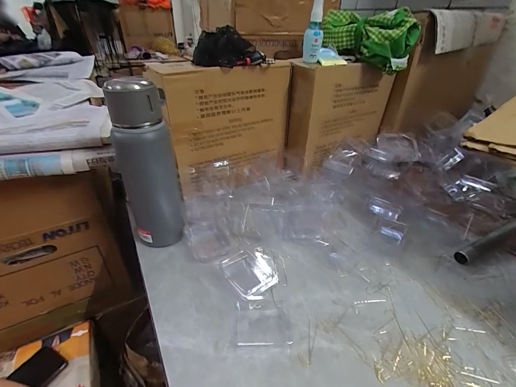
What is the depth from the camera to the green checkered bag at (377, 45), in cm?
59.5
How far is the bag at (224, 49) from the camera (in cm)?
49.9
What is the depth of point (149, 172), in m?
0.388
